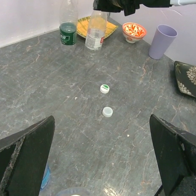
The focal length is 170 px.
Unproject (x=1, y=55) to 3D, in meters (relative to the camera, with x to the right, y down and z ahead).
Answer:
(-0.346, -0.154, 0.611)

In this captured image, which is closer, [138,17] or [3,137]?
[3,137]

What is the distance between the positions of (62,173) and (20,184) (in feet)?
1.143

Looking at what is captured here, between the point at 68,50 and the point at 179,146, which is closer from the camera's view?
the point at 179,146

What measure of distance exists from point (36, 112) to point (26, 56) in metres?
0.249

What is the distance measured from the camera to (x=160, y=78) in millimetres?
674

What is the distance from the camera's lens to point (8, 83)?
1.774ft

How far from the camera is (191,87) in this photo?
65.7cm

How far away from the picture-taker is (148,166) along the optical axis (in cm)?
44.9

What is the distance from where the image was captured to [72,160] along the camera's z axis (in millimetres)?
429

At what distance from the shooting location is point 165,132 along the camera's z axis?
4.41 inches

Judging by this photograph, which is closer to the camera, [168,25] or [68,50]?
[68,50]

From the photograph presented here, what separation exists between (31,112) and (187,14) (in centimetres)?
71.6

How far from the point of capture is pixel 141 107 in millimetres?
568

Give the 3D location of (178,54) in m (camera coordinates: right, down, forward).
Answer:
(0.390, -0.211, 0.791)

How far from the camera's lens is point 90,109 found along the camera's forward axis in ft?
1.743

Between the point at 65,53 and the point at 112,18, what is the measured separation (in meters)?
0.410

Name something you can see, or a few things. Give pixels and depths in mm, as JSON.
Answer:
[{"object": "white cap", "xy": [108, 111], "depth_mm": 527}, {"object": "lilac cup", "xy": [161, 35], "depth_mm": 652}, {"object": "green-white cap", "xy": [104, 88], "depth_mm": 581}]
